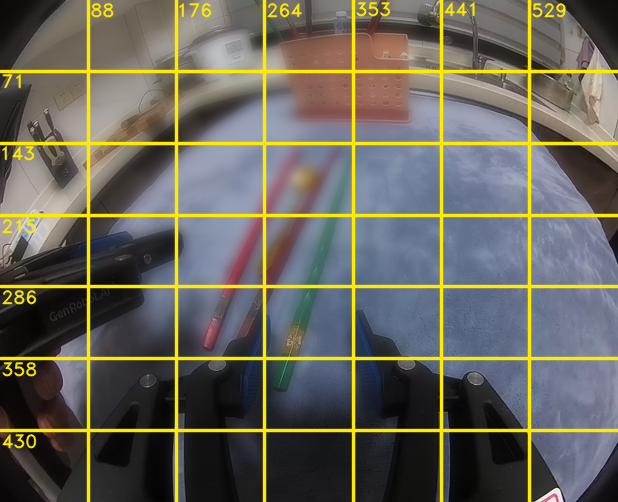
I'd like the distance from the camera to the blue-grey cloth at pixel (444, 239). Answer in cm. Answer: 15.8
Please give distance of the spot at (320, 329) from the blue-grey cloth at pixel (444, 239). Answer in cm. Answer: 11.1
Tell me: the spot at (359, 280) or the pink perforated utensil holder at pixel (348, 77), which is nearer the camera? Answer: spot at (359, 280)
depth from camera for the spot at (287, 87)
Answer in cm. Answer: 49.8
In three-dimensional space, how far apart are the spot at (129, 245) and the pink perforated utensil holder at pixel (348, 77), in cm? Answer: 33.3
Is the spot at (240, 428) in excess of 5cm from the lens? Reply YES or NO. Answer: YES.
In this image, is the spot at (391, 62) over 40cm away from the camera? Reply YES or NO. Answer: NO.
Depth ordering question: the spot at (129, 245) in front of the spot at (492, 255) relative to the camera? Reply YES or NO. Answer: YES.
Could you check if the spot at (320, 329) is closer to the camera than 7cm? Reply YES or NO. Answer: NO.
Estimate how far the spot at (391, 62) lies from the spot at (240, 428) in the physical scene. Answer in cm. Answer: 40.6
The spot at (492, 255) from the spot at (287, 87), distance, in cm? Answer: 59.7
